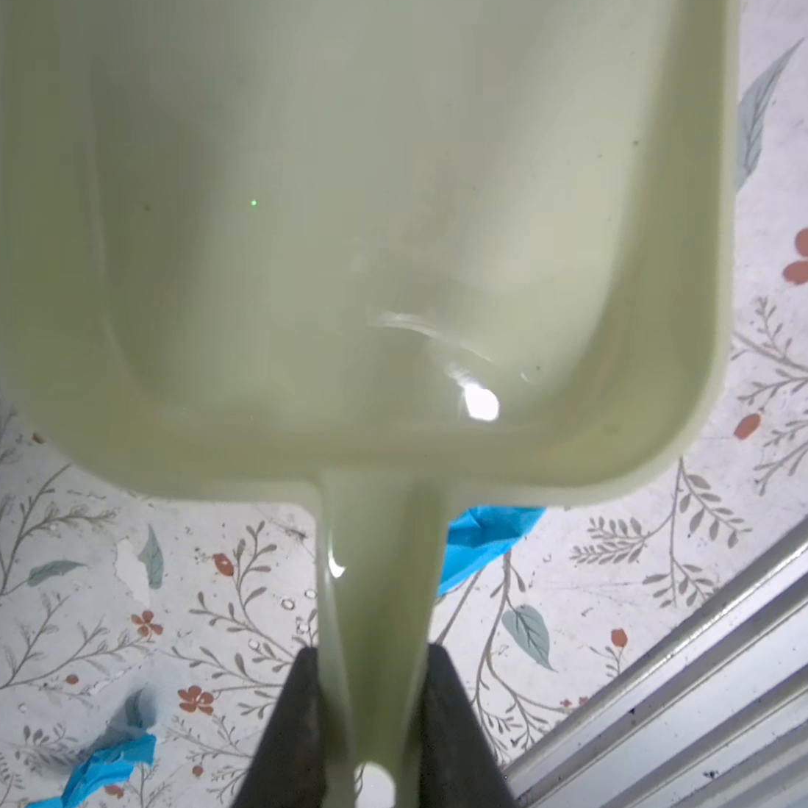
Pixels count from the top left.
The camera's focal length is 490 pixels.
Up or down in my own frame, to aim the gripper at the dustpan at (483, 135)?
Go up.
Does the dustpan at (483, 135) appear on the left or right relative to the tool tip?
I'd say right.
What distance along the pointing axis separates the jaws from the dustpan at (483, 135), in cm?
Estimated 6 centimetres.
